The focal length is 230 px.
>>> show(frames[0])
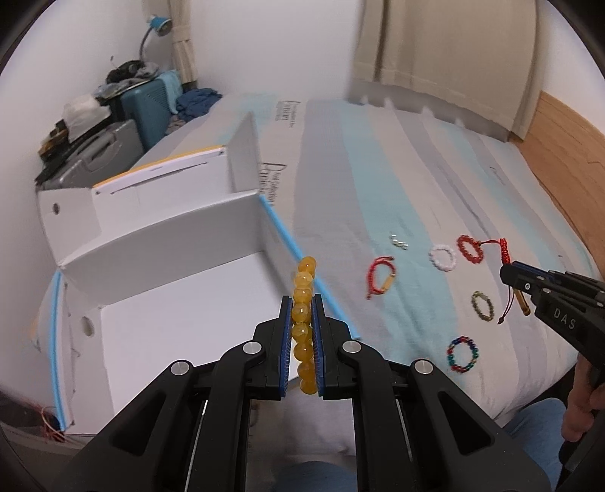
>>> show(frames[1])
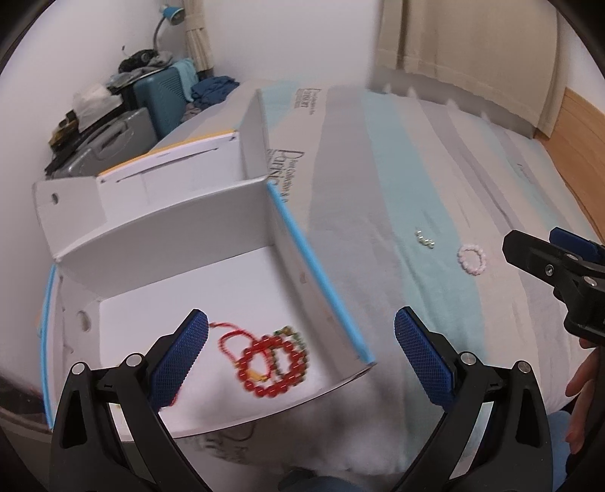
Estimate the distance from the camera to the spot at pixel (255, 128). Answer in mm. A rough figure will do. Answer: 290 mm.
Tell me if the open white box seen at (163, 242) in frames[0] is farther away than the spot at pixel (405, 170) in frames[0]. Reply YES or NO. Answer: NO.
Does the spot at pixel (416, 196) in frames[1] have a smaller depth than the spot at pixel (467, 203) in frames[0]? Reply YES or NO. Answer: YES.
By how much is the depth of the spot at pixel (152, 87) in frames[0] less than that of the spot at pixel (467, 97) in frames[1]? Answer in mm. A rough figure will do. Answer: 173 mm.
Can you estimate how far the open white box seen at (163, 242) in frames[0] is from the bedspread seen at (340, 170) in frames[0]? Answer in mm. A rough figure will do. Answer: 485 mm.
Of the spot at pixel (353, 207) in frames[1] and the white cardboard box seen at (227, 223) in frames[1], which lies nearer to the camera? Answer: The white cardboard box seen at (227, 223) in frames[1].
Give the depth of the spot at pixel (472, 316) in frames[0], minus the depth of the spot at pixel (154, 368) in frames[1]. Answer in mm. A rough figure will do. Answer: 263 mm.
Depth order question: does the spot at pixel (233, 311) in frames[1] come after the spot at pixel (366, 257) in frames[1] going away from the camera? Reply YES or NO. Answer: NO.
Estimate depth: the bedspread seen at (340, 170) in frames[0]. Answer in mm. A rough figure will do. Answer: 605 mm.
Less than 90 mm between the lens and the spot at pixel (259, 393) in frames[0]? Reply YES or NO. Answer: YES.
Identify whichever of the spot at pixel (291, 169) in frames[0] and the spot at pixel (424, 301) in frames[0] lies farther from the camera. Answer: The spot at pixel (291, 169) in frames[0].
